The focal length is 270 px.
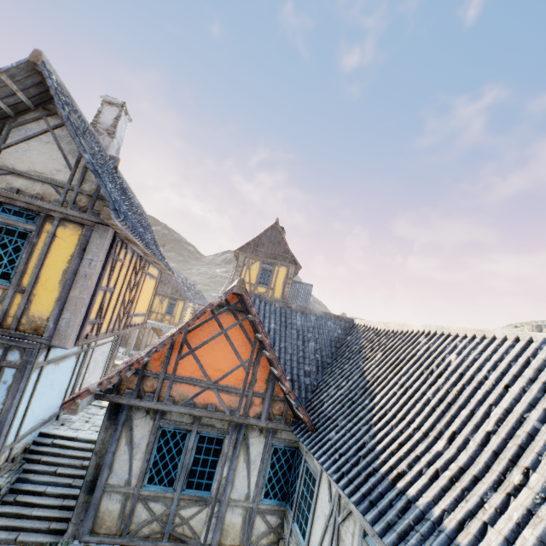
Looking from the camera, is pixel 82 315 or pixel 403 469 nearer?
pixel 403 469

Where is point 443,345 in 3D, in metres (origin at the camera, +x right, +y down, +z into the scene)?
(3.50, 1.50, 5.62)

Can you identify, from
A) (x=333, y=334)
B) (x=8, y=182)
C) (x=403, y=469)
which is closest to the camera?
(x=403, y=469)

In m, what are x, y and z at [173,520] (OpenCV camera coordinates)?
(-2.22, 5.53, 6.09)

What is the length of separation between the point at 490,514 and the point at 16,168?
408 inches

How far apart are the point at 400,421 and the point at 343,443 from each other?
1109mm

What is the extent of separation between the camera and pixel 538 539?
2.48 m

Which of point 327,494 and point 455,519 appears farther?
point 327,494

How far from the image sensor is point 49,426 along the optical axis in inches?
300

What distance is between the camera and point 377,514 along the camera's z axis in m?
3.48

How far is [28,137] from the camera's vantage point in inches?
258

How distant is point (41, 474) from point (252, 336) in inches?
243

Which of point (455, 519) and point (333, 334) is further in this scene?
point (333, 334)

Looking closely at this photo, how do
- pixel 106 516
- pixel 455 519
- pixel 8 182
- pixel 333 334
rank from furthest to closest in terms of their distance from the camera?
pixel 333 334, pixel 8 182, pixel 106 516, pixel 455 519

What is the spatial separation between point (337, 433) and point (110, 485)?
5.02 m

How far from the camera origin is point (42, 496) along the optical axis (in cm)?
632

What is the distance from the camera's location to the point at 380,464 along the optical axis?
13.6ft

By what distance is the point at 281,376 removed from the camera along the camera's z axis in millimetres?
5832

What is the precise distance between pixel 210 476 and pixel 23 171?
8.45 metres

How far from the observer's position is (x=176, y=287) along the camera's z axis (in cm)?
2841

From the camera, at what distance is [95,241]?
22.0 feet

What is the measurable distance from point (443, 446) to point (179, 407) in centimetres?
487

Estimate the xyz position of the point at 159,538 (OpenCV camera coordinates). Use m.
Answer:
(-2.48, 5.84, 6.00)
